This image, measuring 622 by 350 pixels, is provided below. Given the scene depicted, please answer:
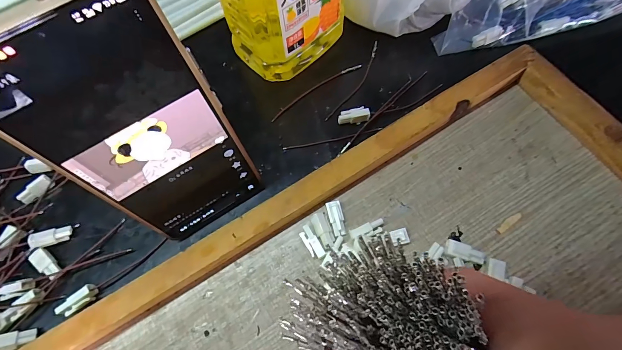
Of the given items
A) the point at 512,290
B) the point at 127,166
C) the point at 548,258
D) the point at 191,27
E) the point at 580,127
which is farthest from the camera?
the point at 191,27

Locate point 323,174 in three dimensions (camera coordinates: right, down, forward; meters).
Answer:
(0.009, 0.000, 0.233)

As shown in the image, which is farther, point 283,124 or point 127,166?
point 283,124

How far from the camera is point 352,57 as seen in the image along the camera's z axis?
0.977ft

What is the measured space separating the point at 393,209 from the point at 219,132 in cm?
13.5

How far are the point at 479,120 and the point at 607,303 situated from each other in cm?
14.9

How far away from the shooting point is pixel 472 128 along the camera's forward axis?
26.2 centimetres

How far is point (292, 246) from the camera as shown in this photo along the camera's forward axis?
23.4 centimetres

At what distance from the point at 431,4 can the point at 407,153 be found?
132 mm

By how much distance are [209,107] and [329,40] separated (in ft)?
0.54

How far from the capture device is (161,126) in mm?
165

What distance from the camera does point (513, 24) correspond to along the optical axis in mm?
283

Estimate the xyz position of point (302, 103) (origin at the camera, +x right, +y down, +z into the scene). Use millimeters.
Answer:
(-7, -62, 283)

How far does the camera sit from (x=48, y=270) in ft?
0.77

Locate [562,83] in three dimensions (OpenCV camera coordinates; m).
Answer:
(0.196, -0.071, 0.252)

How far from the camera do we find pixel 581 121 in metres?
0.25

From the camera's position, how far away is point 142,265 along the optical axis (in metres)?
0.24

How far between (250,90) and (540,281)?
266 millimetres

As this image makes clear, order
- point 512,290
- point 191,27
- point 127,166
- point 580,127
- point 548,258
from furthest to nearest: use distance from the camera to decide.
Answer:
point 191,27
point 580,127
point 548,258
point 127,166
point 512,290

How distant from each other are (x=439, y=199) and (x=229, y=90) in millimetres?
200

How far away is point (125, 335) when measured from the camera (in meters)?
0.22

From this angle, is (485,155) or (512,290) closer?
(512,290)
